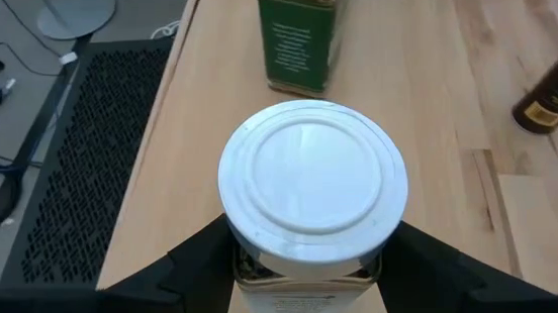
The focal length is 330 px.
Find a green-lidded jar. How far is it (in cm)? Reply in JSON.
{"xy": [301, 9], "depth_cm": 16.6}
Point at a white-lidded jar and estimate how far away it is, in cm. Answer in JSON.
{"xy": [312, 185], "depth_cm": 7.7}
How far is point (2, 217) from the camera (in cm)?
118.5
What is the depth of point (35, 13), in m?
1.725
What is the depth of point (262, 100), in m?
0.227
